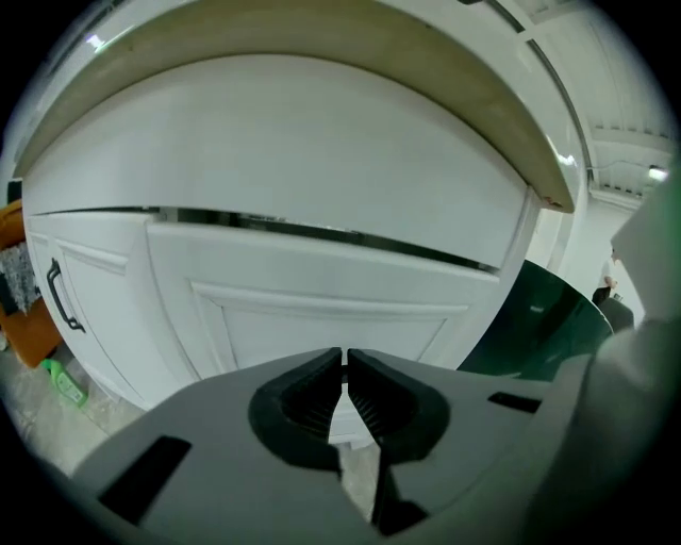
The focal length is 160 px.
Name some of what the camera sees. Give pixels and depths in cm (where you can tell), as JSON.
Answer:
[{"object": "broad plain panel", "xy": [297, 150], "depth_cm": 6.5}, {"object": "dark slit", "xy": [318, 231]}, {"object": "floor", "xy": [51, 424]}, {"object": "black door handle", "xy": [59, 298]}]

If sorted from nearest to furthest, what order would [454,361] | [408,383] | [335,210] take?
[408,383], [335,210], [454,361]

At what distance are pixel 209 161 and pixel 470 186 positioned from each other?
0.571 feet

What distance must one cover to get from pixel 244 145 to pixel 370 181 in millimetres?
78

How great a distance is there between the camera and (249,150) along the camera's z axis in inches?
2.88

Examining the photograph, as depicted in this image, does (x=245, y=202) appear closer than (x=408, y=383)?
No

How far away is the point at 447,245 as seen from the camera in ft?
0.379

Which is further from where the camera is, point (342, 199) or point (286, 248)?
point (286, 248)

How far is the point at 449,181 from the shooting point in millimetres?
82

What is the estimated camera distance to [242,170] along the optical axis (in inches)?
3.06

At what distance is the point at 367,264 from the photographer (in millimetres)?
113

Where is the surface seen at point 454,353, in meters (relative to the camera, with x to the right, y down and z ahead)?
(0.142, 0.103, 0.169)

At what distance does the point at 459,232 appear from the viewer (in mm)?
114

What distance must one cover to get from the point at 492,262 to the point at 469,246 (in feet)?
0.144

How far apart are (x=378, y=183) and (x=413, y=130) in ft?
0.191

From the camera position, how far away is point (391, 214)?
0.087 m

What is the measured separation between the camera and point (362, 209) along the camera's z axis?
8.3cm

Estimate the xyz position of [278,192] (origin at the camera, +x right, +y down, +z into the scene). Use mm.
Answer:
(-40, -50, 89)
